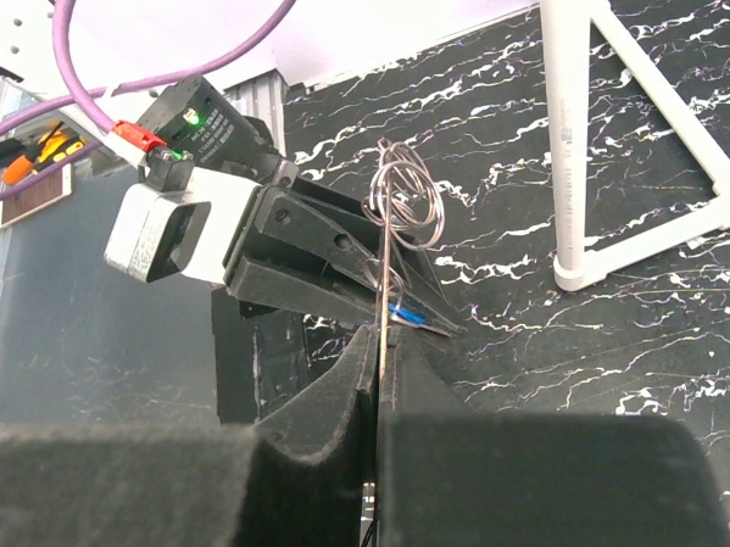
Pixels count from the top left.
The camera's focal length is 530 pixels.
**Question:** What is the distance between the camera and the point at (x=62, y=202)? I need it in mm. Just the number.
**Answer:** 919

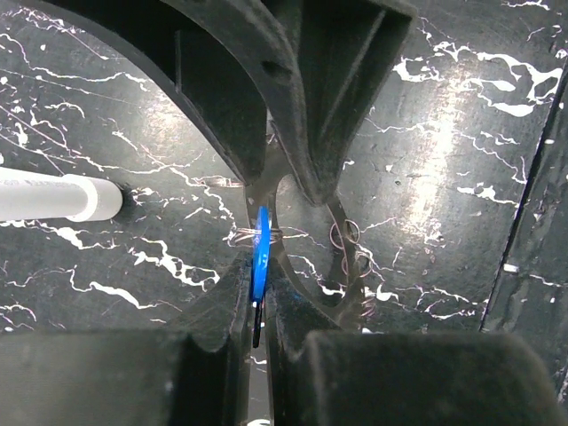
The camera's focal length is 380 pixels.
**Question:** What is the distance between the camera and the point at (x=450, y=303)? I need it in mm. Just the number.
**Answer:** 295

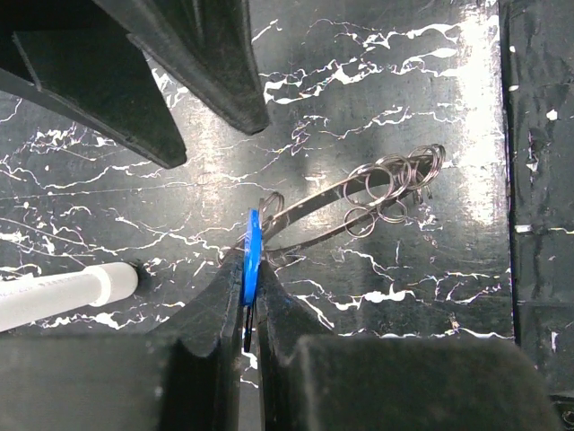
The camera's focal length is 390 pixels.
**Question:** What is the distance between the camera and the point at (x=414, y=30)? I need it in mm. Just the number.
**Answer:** 291

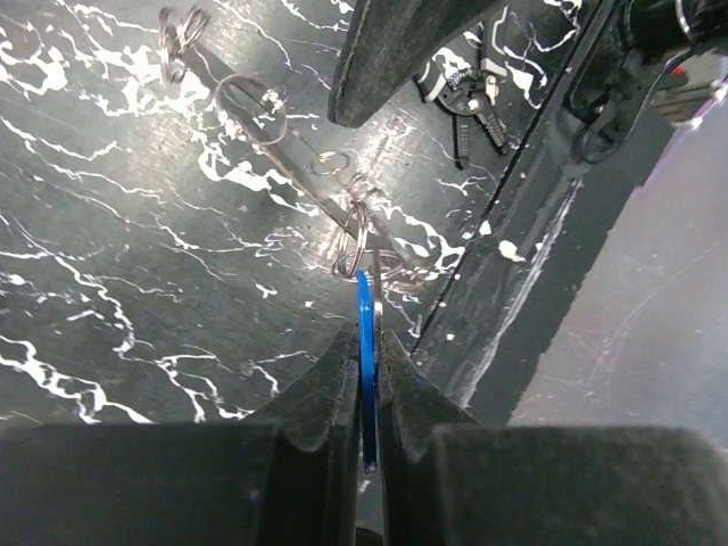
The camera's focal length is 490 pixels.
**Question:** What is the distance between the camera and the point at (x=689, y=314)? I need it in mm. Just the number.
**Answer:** 492

